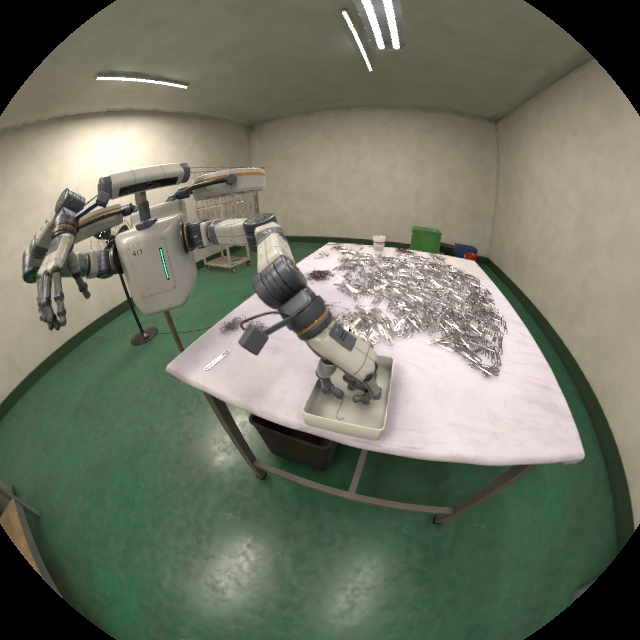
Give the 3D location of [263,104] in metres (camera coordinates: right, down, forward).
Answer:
(-0.944, -3.600, 2.529)

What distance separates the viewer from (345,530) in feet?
2.038

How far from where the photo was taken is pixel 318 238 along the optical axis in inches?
177.54

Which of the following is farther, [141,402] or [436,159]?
[436,159]

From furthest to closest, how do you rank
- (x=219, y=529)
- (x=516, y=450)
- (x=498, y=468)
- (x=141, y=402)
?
(x=141, y=402), (x=498, y=468), (x=219, y=529), (x=516, y=450)

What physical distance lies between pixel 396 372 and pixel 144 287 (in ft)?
2.469

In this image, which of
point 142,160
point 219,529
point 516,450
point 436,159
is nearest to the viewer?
point 516,450

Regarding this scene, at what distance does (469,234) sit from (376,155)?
221.3 cm

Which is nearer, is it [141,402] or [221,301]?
[141,402]

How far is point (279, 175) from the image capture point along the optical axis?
4.044m

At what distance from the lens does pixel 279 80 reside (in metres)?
1.788

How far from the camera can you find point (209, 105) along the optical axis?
211.6 cm

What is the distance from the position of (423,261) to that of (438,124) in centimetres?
376.4

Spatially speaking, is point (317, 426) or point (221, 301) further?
point (221, 301)

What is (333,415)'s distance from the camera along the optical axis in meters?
0.336

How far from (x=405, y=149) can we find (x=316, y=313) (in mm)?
4305

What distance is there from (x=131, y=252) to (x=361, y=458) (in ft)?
3.457

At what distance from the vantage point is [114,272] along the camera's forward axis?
50.8 centimetres

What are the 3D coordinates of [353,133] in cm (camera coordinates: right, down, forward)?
(60.9, -339.0, 316.0)

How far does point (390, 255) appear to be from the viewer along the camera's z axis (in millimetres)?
1105

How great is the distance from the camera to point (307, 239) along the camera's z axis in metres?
4.603

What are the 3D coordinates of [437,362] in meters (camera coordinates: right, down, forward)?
(0.245, 0.089, 0.429)

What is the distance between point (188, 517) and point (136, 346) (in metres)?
1.685
